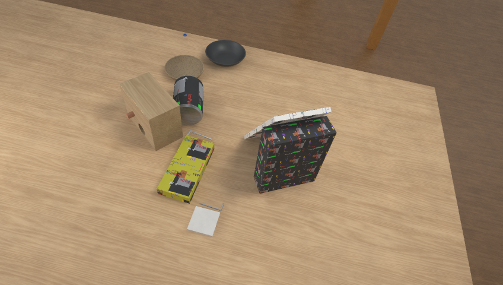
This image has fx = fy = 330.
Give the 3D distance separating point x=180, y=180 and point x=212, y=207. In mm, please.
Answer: 87 millimeters
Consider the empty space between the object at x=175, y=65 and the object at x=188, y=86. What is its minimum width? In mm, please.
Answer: 43 millimeters
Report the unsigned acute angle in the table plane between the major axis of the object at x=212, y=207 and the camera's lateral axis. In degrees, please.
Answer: 17 deg
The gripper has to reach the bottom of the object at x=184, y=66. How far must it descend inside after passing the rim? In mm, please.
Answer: 17 millimeters
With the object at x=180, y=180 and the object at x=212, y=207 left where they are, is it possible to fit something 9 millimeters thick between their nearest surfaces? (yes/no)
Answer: yes
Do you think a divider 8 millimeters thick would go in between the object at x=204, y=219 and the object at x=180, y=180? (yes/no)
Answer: yes
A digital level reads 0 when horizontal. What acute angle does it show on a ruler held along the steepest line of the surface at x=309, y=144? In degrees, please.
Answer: 90 deg
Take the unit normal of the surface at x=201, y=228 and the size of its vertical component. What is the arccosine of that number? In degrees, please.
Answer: 0 deg
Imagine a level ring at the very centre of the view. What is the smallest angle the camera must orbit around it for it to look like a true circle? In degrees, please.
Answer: 39 deg
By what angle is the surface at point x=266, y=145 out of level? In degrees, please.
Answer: 90 deg
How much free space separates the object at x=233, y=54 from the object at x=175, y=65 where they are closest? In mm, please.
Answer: 21 millimeters
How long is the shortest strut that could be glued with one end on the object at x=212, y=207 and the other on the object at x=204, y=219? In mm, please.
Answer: 6 millimeters
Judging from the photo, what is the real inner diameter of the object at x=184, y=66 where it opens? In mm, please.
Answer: 106 millimeters
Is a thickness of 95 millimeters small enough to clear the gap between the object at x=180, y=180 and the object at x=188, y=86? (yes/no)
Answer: no
